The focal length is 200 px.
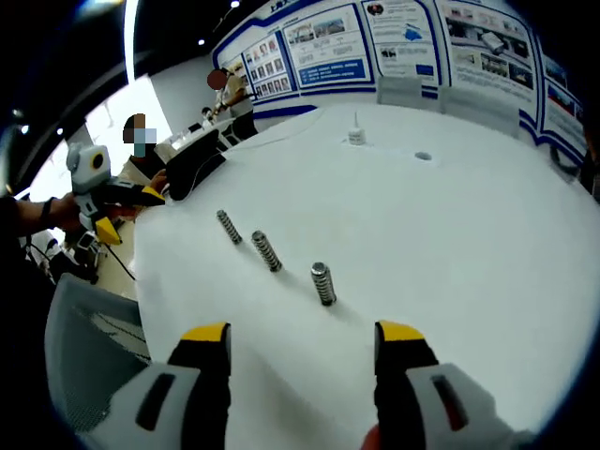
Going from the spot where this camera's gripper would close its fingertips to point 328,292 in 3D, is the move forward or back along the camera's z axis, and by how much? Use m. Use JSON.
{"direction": "forward", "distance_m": 0.045}

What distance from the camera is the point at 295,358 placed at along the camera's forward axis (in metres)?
0.154

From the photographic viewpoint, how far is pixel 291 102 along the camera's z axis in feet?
8.492

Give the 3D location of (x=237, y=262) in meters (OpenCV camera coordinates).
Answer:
(-0.090, 0.042, 0.258)

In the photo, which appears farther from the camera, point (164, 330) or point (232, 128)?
point (232, 128)

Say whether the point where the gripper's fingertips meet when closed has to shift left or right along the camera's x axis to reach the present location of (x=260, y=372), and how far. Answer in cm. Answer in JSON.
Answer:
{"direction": "left", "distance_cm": 4.5}

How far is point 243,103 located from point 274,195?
2.174 metres

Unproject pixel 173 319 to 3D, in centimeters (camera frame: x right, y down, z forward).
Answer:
(-17.8, 11.9, 20.8)

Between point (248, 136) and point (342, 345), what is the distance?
8.293 ft

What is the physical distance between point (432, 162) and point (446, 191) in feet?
0.357

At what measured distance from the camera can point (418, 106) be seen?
4.156 feet

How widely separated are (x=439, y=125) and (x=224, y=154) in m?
0.816

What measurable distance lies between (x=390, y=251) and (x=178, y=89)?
4768 mm

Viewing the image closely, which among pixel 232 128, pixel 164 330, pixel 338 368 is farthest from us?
pixel 232 128

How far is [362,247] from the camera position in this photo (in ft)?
0.745

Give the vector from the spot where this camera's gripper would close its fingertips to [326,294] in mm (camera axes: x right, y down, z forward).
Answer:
(17, -5, 48)

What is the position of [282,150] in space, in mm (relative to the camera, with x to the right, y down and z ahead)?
(-60, -234, 529)

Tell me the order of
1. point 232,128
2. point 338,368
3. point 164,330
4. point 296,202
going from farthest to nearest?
point 232,128, point 296,202, point 164,330, point 338,368

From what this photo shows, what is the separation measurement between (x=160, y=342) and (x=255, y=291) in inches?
6.40

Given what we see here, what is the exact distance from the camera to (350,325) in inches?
6.52

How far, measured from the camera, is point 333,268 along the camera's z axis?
0.217m

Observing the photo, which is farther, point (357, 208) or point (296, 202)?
point (296, 202)

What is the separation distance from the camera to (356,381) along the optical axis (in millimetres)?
126

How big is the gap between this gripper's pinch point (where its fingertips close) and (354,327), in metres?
0.063

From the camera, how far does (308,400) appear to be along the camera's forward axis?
12.2 centimetres

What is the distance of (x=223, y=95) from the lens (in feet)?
5.734

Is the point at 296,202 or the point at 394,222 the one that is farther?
the point at 296,202
